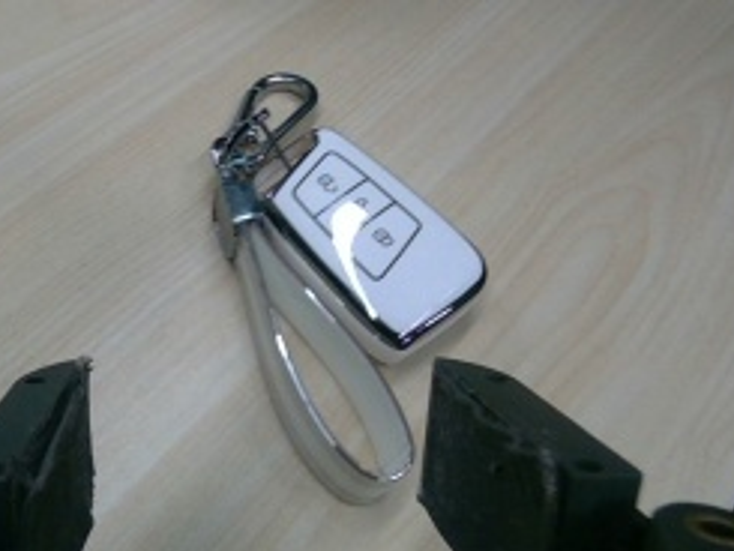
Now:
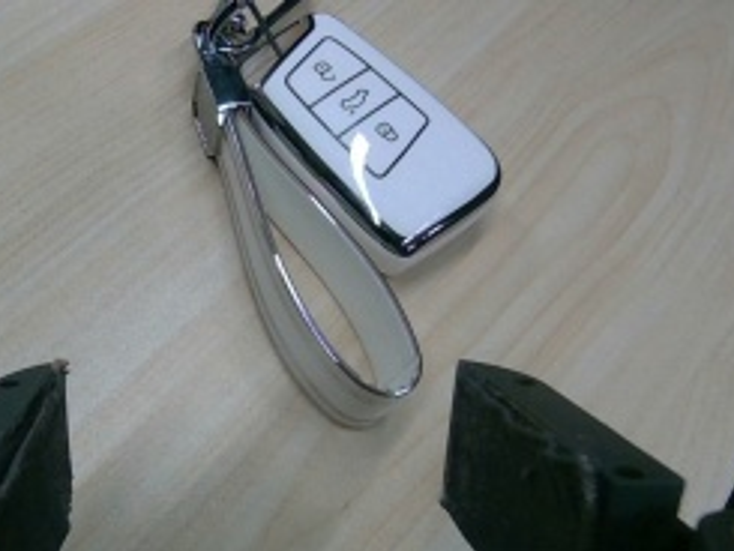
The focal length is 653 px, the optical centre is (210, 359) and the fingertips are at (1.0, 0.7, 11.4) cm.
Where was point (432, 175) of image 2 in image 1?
[424, 275]
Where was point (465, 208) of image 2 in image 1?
[455, 303]
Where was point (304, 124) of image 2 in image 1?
[309, 232]
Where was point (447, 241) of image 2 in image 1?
[441, 331]
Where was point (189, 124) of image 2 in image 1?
[209, 229]
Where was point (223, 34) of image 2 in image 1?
[238, 147]
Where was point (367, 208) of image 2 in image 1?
[365, 307]
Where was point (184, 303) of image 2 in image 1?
[206, 393]
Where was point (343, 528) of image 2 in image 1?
out of view
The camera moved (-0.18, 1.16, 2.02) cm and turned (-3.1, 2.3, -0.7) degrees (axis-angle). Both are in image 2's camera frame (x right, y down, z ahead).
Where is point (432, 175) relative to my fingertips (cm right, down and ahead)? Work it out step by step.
Same point in image 1: (424, 275)
Lens distortion: small
Corrected for the turn = (424, 275) rotated by (3.1, -2.3, 0.7) degrees = (398, 243)
Disparity in y = 243 - 175 = 68 px
Pixels from centre = 243 - 359 = -116 px
Depth = (focal length * move down - pixels from centre * move ahead) / disparity = (653 * 1.16 - (-116) * 2.02) / 68 = (757.48 - (-234.32)) / 68 = 991.8 / 68 = 14.6 cm
Right of the camera = (x - centre x) * depth / focal length = (432 - 210) * 14.6 / 653 = 5.0 cm
Down from the camera = (y - centre y) * depth / focal length = (175 - 359) * 14.6 / 653 = -4.1 cm
Offset = (right, down, depth) - fingertips = (5.0, -4.1, 14.6) - (1.0, 0.7, 11.4) = (4.0, -4.8, 3.2) cm
Is that point where the fingertips would close? no
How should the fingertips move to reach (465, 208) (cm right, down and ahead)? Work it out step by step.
Same point in image 1: (455, 303)
Lens distortion: small
Corrected for the turn = (455, 303) rotated by (3.1, -2.3, 0.7) degrees = (428, 271)
Disparity in y = 271 - 208 = 63 px
Pixels from centre = 271 - 359 = -88 px
Depth = (focal length * move down - pixels from centre * move ahead) / disparity = (653 * 1.16 - (-88) * 2.02) / 63 = (757.48 - (-177.76)) / 63 = 935.24 / 63 = 14.8 cm
Right of the camera = (x - centre x) * depth / focal length = (465 - 210) * 14.8 / 653 = 5.8 cm
Down from the camera = (y - centre y) * depth / focal length = (208 - 359) * 14.8 / 653 = -3.4 cm
Offset = (right, down, depth) - fingertips = (5.8, -3.4, 14.8) - (1.0, 0.7, 11.4) = (4.8, -4.1, 3.4) cm
Is that point where the fingertips would close? no
